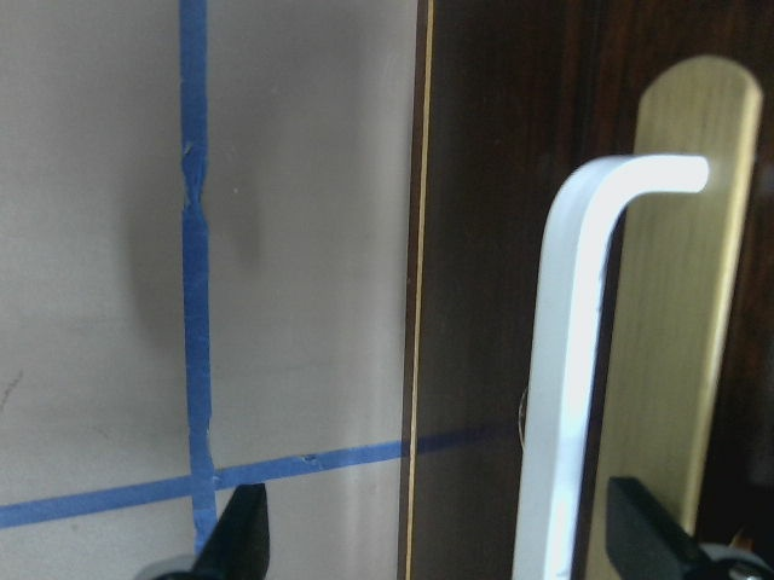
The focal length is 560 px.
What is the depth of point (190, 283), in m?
0.238
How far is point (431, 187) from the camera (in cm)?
24.7
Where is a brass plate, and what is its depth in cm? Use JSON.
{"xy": [688, 301], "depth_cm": 12.4}
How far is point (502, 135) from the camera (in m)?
0.196
